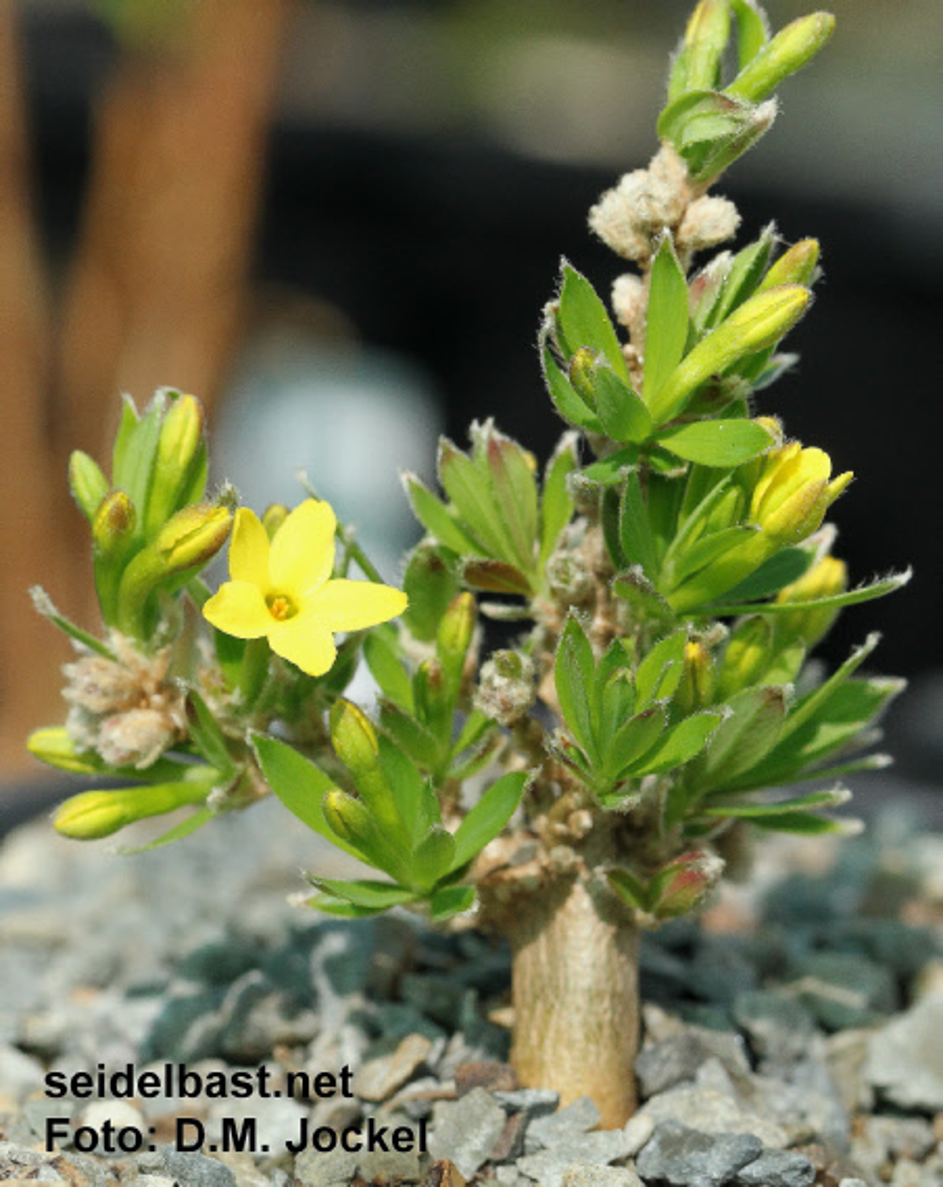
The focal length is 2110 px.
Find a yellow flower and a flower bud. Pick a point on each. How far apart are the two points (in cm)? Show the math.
Yellow flower: pixel (295, 589), depth ≈ 13.8 cm
Flower bud: pixel (733, 343), depth ≈ 13.3 cm
Difference in the image plane ≈ 3.2 cm
Depth difference = 13.8 - 13.3 = 0.5 cm
Total distance = √(difference in the image plane² + depth difference²) = √(3.2² + 0.5²) = 3.2 cm
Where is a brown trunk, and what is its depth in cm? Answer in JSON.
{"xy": [576, 998], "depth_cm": 15.1}
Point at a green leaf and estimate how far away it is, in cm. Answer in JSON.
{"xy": [823, 601], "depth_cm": 13.6}
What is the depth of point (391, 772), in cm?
14.0
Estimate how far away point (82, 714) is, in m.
0.143
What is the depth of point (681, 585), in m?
0.140
